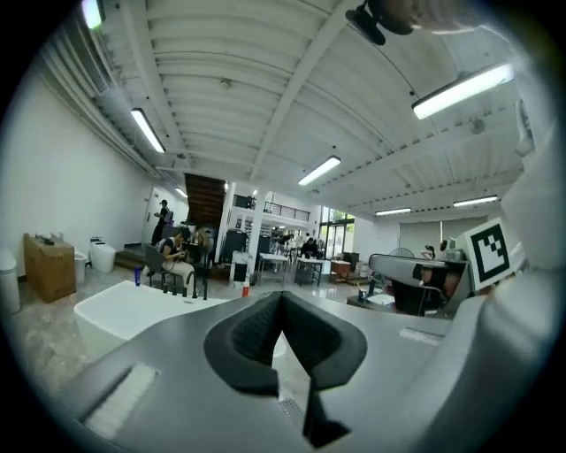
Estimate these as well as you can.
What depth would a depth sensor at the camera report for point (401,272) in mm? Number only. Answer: 123
